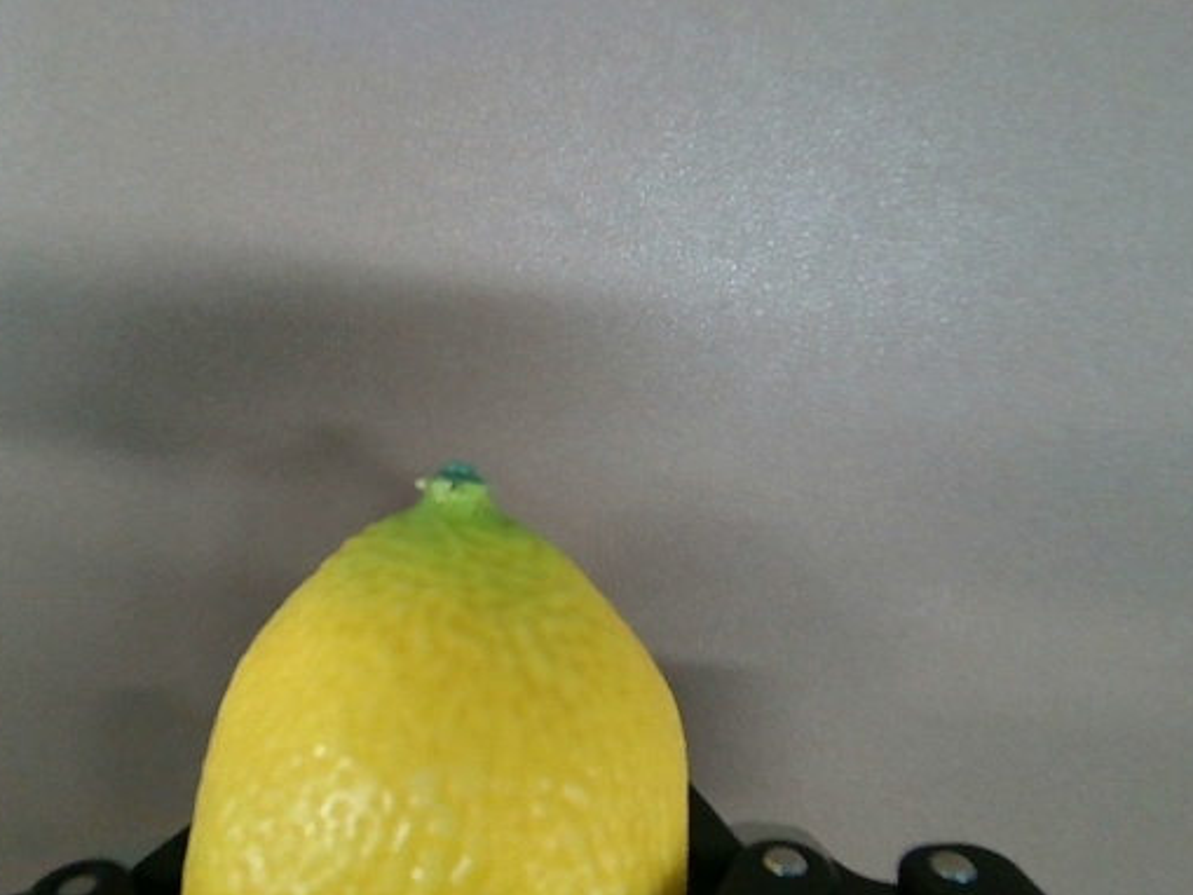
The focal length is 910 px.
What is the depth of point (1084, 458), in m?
0.17
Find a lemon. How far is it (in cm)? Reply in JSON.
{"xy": [441, 804], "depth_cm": 8.5}
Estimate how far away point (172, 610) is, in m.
0.17
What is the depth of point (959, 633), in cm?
17.3
